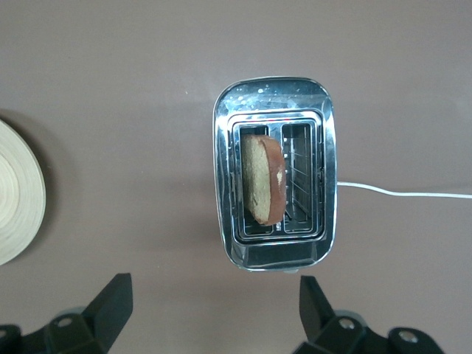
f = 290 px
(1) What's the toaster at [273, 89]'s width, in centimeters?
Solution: about 15.5 cm
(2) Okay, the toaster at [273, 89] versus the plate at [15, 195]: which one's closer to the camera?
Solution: the toaster
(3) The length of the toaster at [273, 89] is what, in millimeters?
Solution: about 251 mm
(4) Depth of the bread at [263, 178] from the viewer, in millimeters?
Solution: about 330 mm
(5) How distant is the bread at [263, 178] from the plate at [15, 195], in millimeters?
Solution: about 484 mm
